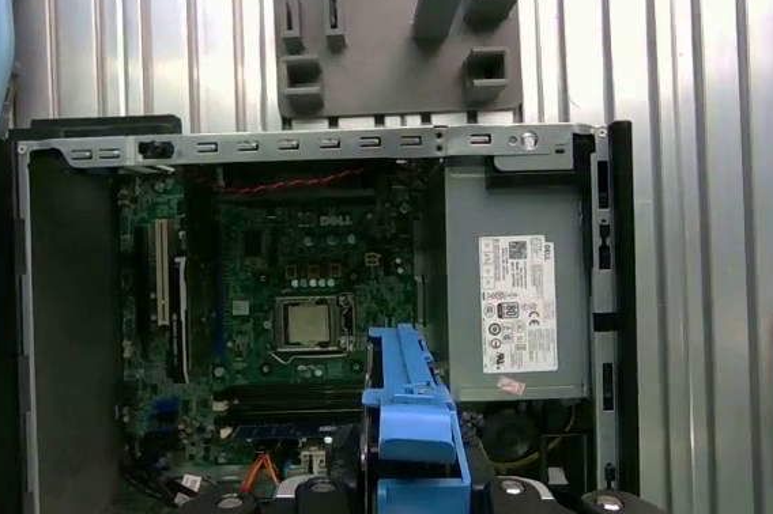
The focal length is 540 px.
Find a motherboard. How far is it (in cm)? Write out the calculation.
Position in the image: (257, 286)
Endpoints: (122, 321), (413, 316)
Size in the image = √((413 - 122)² + (321 - 316)²) = 291 px
Physical size ≈ 24.1 cm
Distance from the camera = focal length · physical size / size in the image = 540 · 24.1 / 291 = 44.7 cm
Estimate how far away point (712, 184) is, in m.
0.462
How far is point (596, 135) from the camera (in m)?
0.295
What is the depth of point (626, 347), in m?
0.291
